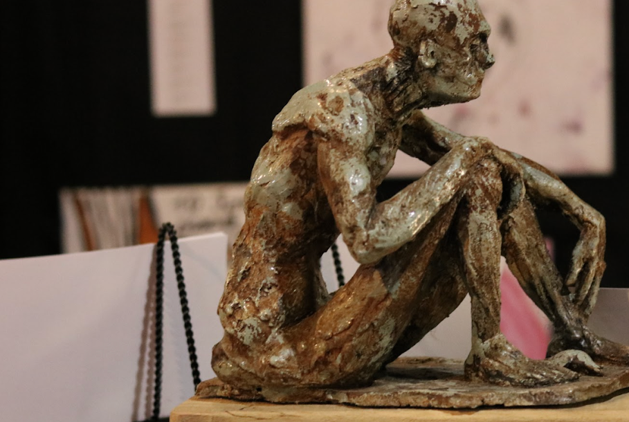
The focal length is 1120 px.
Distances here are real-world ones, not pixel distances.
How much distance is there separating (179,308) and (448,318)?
0.68 meters

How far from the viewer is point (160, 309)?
285cm

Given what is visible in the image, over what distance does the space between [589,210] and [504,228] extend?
0.72 feet

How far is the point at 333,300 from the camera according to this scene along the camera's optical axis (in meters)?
2.32

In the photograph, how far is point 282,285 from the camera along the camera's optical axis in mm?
2368

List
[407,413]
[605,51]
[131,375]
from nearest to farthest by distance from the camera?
[407,413], [131,375], [605,51]

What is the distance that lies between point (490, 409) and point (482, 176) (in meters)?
0.48

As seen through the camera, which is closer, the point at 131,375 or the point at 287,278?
the point at 287,278

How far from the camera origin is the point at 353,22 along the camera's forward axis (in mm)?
4112

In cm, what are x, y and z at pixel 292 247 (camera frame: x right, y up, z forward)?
(-5, -8, 238)

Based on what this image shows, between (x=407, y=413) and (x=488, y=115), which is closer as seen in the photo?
(x=407, y=413)

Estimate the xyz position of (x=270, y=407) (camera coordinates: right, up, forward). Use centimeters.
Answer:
(-9, -40, 225)

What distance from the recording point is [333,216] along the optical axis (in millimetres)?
2312

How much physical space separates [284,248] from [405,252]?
271 mm

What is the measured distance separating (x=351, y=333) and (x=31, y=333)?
0.88m

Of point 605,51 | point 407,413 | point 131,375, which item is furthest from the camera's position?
point 605,51

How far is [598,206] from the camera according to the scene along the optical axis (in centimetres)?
408

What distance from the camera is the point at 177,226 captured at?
168 inches

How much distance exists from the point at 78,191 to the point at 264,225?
202 cm

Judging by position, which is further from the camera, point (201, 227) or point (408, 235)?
point (201, 227)

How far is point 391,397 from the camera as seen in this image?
2.18m

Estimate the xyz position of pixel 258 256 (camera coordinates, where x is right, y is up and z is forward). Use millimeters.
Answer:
(-118, -96, 2379)

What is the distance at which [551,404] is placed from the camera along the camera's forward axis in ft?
6.91
